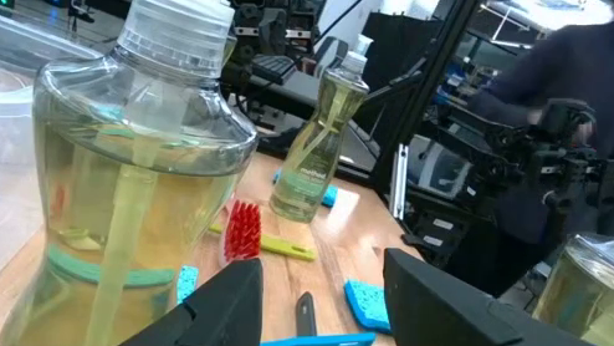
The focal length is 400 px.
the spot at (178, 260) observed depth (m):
0.12
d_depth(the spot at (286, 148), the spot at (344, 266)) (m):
0.29
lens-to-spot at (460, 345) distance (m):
0.07
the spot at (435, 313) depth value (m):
0.08
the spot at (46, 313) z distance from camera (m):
0.11
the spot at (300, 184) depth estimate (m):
0.53
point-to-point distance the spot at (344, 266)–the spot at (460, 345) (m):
0.43
